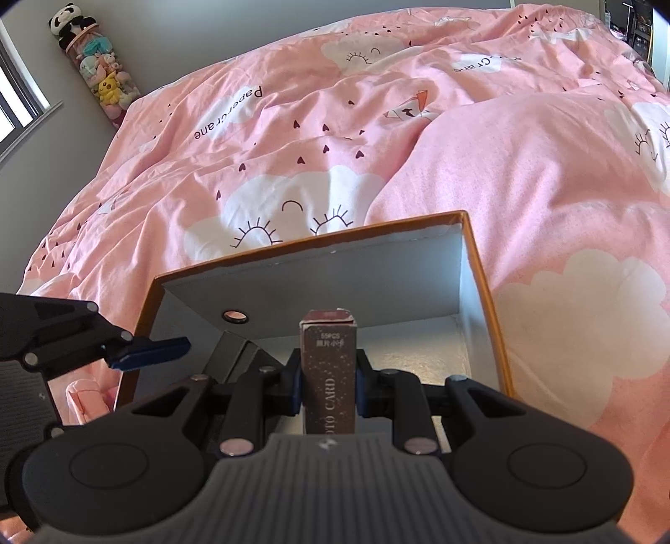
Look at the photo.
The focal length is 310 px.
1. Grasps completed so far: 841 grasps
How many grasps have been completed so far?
841 grasps
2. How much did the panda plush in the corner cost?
Can't tell from the photo.
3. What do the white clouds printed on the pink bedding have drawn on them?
Some of them have sleepy faces with closed eyes and long lashes.
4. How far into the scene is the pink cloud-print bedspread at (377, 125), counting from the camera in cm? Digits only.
37.7
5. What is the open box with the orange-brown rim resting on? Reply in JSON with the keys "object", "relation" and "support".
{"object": "open box", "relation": "on", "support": "bed"}
